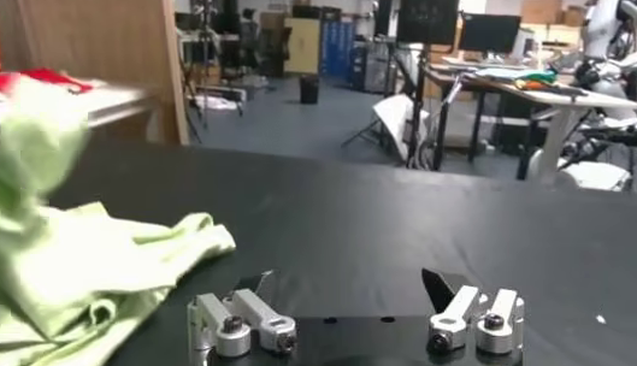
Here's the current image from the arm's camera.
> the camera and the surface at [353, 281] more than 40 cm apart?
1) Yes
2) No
2
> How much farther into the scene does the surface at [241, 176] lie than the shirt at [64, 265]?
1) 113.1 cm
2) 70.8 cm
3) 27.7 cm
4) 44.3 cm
3
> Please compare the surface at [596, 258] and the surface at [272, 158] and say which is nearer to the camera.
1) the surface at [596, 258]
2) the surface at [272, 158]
1
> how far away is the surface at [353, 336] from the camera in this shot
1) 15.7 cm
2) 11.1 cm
1
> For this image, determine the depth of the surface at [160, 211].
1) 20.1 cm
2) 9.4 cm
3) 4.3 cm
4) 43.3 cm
4
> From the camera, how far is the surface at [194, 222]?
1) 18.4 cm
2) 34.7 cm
2
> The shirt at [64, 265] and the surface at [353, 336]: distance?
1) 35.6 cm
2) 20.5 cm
2
